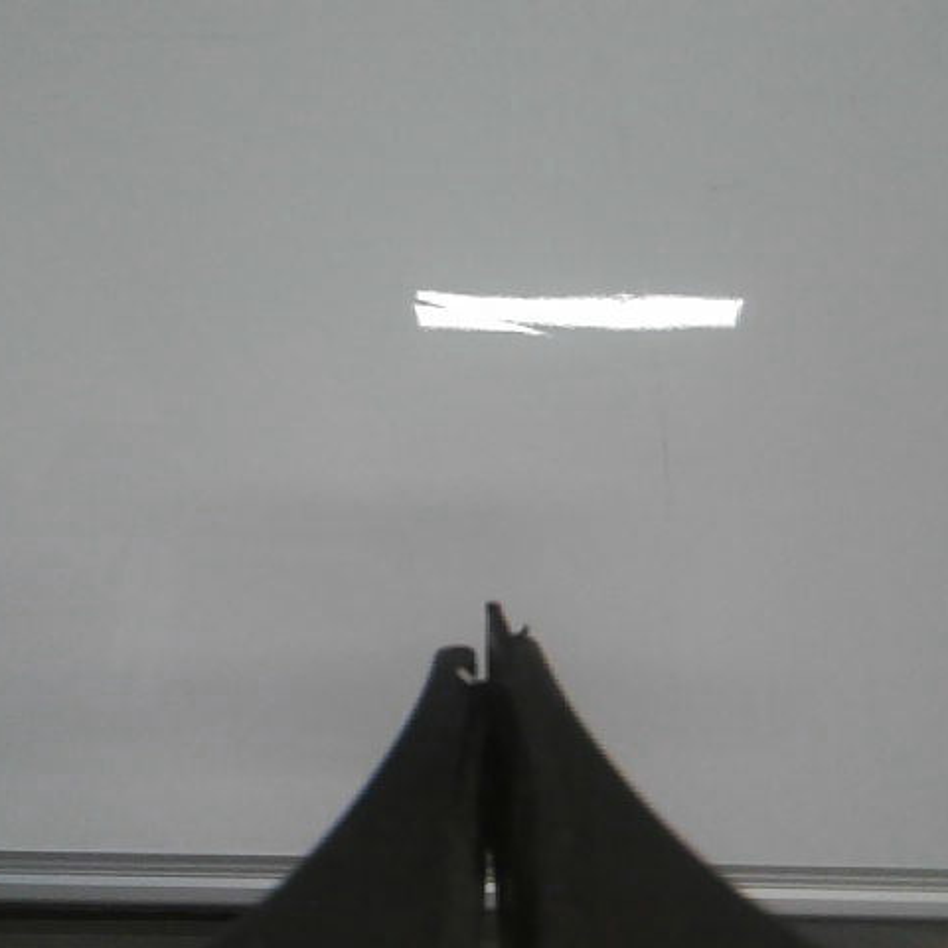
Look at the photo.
> In the wrist camera image, what side-to-side and up-down translation aligns the tool tip with the rail seen at (68, 869)?
15.9 cm left, then 20.9 cm down
> State the distance between the gripper fingertips and the board seen at (577, 309).
25.3 cm
